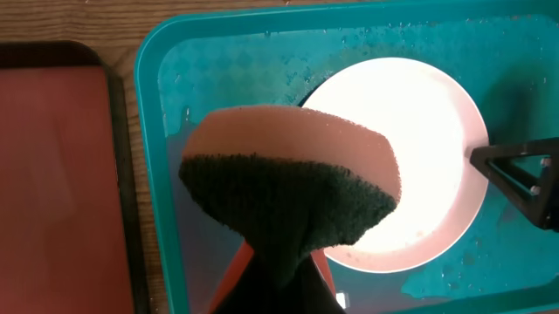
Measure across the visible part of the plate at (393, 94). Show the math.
Physical span ≈ 19.2 cm
Opposite edges: (386, 57), (417, 266)
Apparent span = √((417 - 386)² + (266 - 57)²) = 211 px
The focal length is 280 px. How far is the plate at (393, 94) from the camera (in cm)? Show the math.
Depth = focal length × physical span / apparent span = 280 × 19.2 / 211 = 25.5 cm
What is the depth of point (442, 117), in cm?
25.8
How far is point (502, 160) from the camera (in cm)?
22.9
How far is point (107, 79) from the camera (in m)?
0.217
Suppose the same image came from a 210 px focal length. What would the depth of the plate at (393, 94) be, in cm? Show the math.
Depth = focal length × physical span / apparent span = 210 × 19.2 / 211 = 19.1 cm
